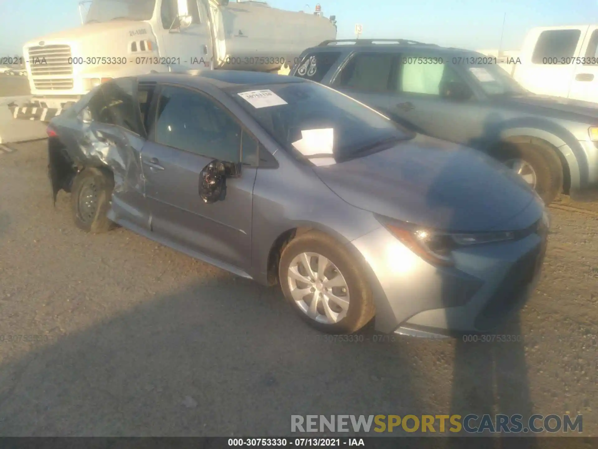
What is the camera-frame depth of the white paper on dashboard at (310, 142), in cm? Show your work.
Edges: (291, 144), (334, 141)
Physical size parallel to the image plane ≈ 30.9 cm
Apparent size = √((334 - 291)² + (144 - 141)²) = 43 px
Focal length ≈ 480 px
Depth = focal length · physical size / apparent size = 480 · 30.9 / 43 = 344.9 cm
